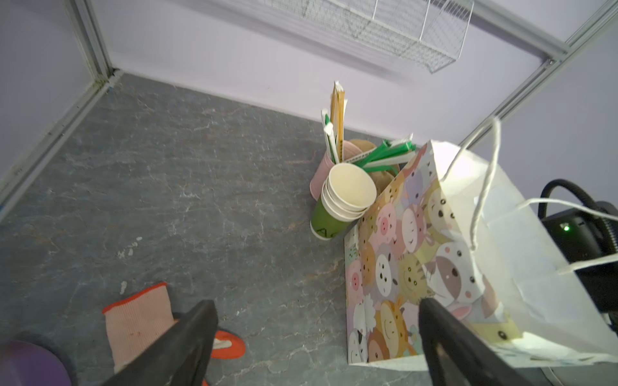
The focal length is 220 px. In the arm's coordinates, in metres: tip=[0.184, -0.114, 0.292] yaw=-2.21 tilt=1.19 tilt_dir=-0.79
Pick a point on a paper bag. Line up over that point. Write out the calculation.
Paper bag: pixel (391, 253)
Going straight down, the gripper lands at: (239, 360)
Gap right in the image ≈ 0.156 m
Gap up in the image ≈ 0.101 m
Image right, in the arm's axes = (cos(yaw), sin(yaw)) = (cos(-2.21), sin(-2.21)) = (-0.597, -0.803)
Image up, in the arm's axes = (-sin(yaw), cos(yaw)) = (0.803, -0.597)
Move = gap right * image right + gap up * image up = 0.156 * (-0.597, -0.803) + 0.101 * (0.803, -0.597) = (-0.012, -0.186) m
Target = tip + move = (0.184, -0.114) + (-0.012, -0.186) = (0.172, -0.300) m
Distance to move = sqrt((-0.012)^2 + (-0.186)^2) = 0.186 m
Lined up to begin with (within 0.02 m)? 0.186 >= 0.02, so no
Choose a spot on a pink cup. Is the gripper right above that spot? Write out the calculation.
Pink cup: pixel (351, 149)
Going straight down, the gripper lands at: (239, 360)
Gap right in the image ≈ 0.157 m
Gap up in the image ≈ 0.356 m
Image right, in the arm's axes = (cos(yaw), sin(yaw)) = (cos(-2.21), sin(-2.21)) = (-0.597, -0.803)
Image up, in the arm's axes = (-sin(yaw), cos(yaw)) = (0.803, -0.597)
Move = gap right * image right + gap up * image up = 0.157 * (-0.597, -0.803) + 0.356 * (0.803, -0.597) = (0.192, -0.339) m
Target = tip + move = (0.184, -0.114) + (0.192, -0.339) = (0.376, -0.453) m
Distance to move = sqrt(0.192^2 + (-0.339)^2) = 0.390 m
Lined up (within 0.02 m)? 0.390 >= 0.02, so no
